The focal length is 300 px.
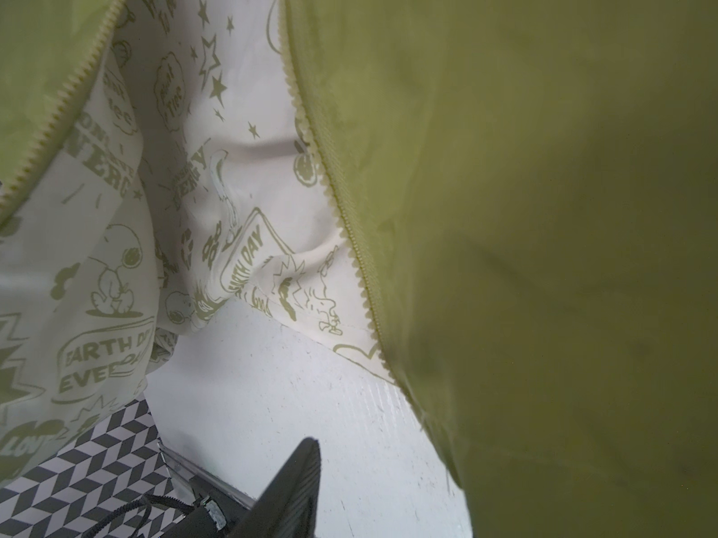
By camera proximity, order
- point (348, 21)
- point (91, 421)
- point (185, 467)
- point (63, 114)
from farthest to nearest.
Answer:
point (185, 467)
point (91, 421)
point (63, 114)
point (348, 21)

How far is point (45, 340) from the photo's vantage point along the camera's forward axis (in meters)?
0.148

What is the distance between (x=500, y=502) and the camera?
6.6 centimetres

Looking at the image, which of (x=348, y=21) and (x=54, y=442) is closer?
(x=348, y=21)

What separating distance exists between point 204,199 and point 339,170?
12.0 centimetres

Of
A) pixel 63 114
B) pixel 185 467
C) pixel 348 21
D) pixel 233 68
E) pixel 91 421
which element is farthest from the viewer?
pixel 185 467

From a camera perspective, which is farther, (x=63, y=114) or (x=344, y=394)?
(x=344, y=394)

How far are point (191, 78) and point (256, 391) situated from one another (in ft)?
0.684

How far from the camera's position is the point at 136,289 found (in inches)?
7.31

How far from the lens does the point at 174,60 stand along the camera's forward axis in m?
0.180

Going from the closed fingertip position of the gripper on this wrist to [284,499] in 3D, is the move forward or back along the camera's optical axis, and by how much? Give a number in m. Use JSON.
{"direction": "back", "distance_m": 0.029}

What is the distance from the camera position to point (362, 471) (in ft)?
0.598

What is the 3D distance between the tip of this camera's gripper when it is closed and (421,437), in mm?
63

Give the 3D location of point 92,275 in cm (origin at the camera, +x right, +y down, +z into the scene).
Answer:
(-13.4, 0.3, 16.1)

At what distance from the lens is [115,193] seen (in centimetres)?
15.2

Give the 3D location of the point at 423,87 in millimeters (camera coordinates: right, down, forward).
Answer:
(19, -49, 87)

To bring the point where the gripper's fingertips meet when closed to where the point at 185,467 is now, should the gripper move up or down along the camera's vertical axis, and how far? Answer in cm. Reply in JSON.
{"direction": "down", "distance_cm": 24.9}

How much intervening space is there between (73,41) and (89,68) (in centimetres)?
1.2

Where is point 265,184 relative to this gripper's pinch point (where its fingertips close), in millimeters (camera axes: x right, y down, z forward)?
(-44, -87, 41)

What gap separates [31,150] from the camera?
0.116m

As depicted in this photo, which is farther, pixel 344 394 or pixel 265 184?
pixel 344 394

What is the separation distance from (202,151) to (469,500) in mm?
198

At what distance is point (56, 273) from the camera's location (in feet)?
0.465

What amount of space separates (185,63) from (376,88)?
0.137 meters

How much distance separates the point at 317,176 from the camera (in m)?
0.117

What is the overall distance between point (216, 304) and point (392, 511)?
0.171 metres

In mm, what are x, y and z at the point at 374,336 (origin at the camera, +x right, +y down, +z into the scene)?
(7, 25, 119)
